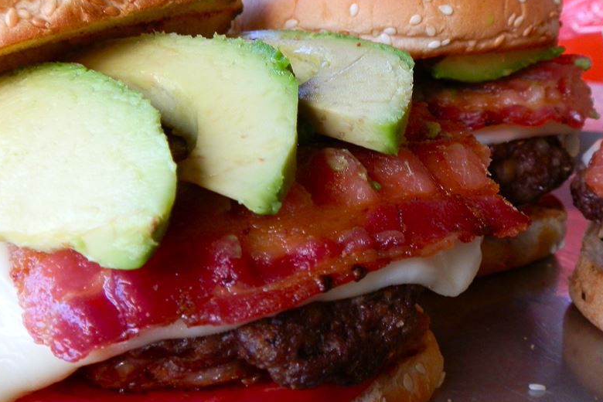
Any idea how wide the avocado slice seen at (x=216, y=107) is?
3.4 cm.

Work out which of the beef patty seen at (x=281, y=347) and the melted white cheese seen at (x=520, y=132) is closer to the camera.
The beef patty.

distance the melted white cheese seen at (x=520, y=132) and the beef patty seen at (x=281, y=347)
14.3 cm.

